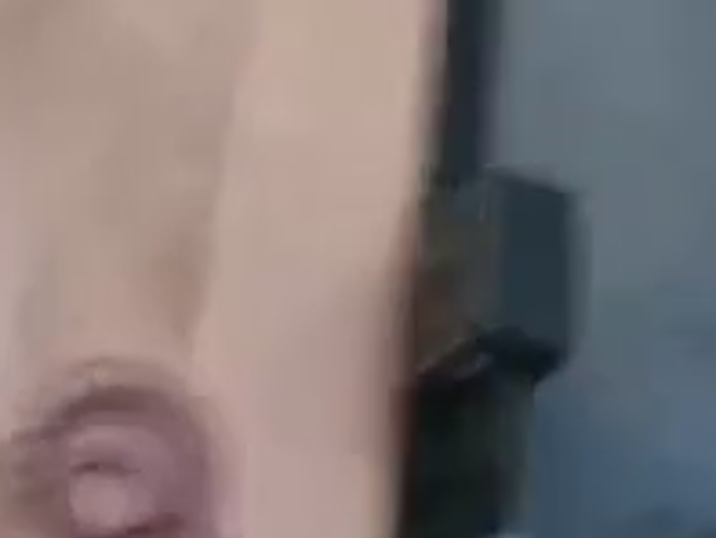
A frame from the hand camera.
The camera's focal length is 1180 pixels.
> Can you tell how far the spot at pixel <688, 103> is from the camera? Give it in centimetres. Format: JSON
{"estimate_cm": 150.6}
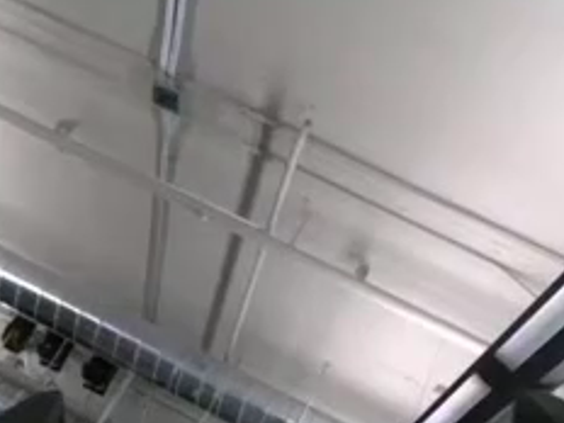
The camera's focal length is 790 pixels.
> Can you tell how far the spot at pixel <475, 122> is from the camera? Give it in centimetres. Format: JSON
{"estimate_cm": 249.9}
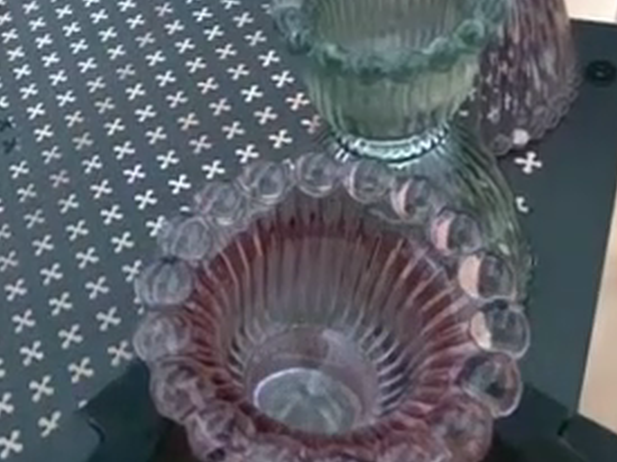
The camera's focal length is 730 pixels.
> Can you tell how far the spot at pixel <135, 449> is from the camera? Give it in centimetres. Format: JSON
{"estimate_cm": 6.6}
